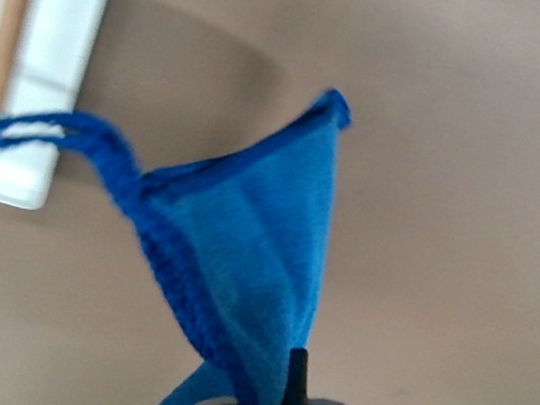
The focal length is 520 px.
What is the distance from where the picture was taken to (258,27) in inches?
15.28

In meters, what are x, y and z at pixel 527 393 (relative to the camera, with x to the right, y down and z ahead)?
(0.352, 0.261, 0.672)

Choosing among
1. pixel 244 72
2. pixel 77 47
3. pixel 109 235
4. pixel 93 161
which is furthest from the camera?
pixel 109 235

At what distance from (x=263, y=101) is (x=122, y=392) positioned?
1.146 feet

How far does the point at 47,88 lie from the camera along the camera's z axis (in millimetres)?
387

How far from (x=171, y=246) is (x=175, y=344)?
40.6 centimetres

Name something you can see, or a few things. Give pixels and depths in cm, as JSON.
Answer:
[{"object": "towel", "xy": [247, 251], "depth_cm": 16.9}]

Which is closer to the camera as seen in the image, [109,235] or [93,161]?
[93,161]

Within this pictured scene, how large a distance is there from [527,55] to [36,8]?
1.268ft

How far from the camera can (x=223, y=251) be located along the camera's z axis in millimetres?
164

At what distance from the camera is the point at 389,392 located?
62.3 cm

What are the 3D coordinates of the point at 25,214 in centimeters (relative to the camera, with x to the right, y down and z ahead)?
(-20.1, 1.0, 44.0)

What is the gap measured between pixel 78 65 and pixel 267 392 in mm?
321

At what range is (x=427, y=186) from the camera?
480 millimetres

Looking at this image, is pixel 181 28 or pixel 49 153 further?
pixel 49 153

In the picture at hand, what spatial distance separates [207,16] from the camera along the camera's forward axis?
38.0cm

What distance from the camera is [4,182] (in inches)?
16.46

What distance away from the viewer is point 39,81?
38.4 cm
